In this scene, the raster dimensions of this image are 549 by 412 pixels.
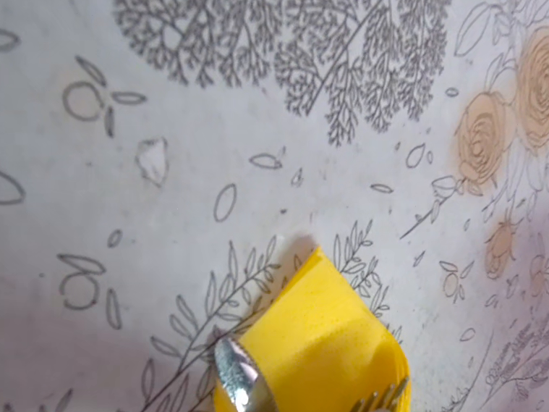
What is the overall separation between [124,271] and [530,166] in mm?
149

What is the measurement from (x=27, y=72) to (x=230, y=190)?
0.038m

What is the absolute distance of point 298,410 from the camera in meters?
0.111

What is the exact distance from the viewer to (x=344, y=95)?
115 mm

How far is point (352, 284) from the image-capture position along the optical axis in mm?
123

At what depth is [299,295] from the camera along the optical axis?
10.8cm

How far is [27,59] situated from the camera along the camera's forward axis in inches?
3.09

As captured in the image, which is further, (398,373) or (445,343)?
(445,343)

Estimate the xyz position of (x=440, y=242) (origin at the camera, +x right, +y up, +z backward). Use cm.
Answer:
(5.1, -1.1, -14.4)

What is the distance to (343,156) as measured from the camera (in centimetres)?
11.7

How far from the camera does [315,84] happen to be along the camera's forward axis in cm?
11.0

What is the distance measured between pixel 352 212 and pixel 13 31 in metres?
0.075

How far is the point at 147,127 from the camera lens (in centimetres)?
8.9

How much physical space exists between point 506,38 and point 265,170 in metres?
0.099

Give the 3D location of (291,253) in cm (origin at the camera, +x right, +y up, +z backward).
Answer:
(0.4, -1.1, -11.1)

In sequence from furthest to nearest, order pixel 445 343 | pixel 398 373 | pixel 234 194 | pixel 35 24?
1. pixel 445 343
2. pixel 398 373
3. pixel 234 194
4. pixel 35 24

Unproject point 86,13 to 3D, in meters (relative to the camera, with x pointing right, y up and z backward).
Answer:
(-0.028, 0.027, -0.083)

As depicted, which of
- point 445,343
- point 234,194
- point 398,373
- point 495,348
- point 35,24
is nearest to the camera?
point 35,24

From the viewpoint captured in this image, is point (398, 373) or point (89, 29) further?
point (398, 373)

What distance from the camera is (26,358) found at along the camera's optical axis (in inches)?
3.20

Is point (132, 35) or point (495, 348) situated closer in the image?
point (132, 35)
